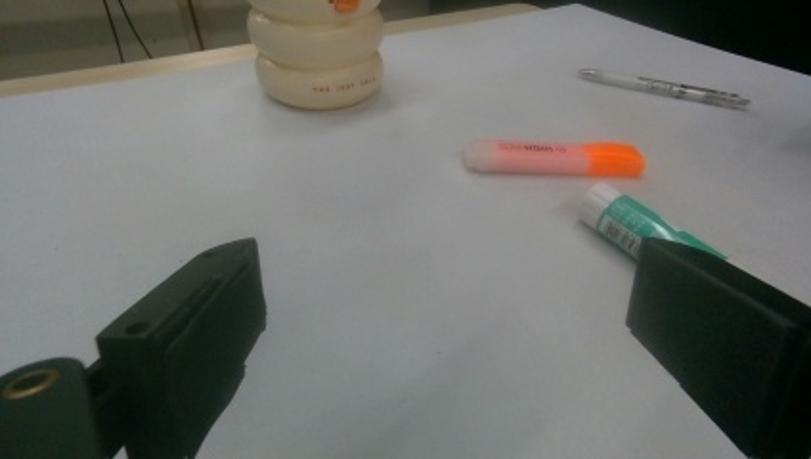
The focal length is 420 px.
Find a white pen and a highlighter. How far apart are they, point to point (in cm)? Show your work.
White pen: pixel (674, 90), depth: about 37.7 cm
Highlighter: pixel (490, 157), depth: about 26.9 cm
Difference in the image plane: about 20.7 cm
Depth difference = 37.7 - 26.9 = 10.8 cm
Total distance = sqrt(difference in the image plane^2 + depth difference^2) = sqrt(20.7^2 + 10.8^2) = 23.3 cm
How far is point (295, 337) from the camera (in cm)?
17.7
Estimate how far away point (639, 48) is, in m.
0.47
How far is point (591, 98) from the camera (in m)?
0.37
